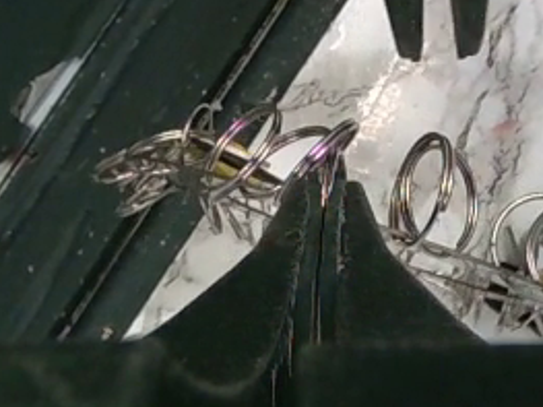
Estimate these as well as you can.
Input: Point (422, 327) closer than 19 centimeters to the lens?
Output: Yep
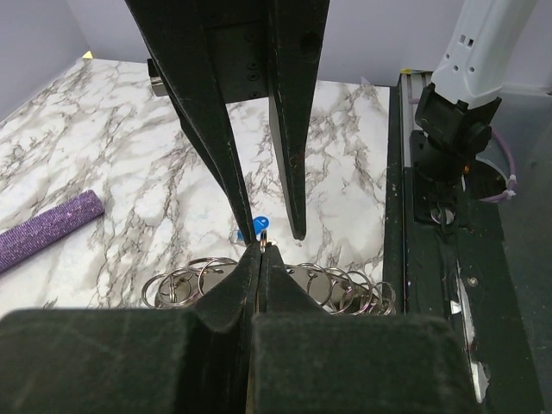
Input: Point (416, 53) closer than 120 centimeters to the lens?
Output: Yep
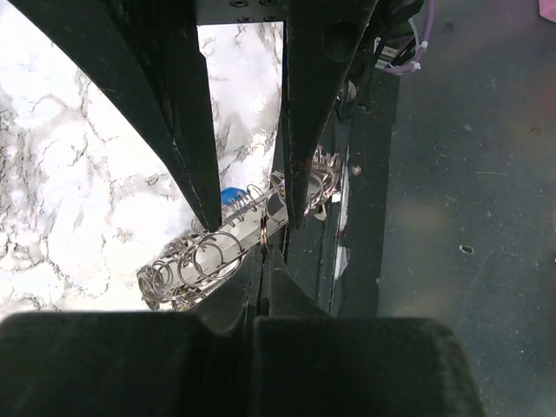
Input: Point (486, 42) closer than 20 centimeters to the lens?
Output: Nope
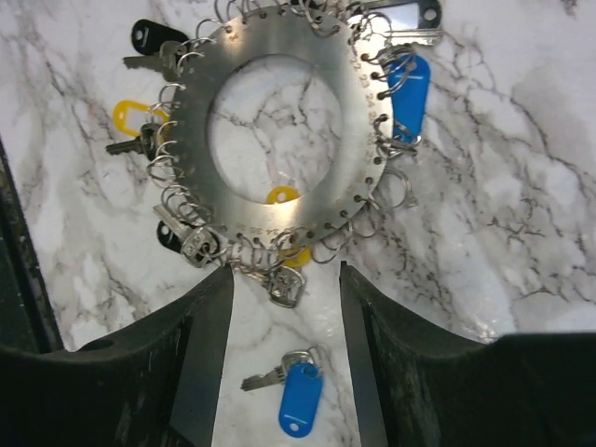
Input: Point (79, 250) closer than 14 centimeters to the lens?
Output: Nope
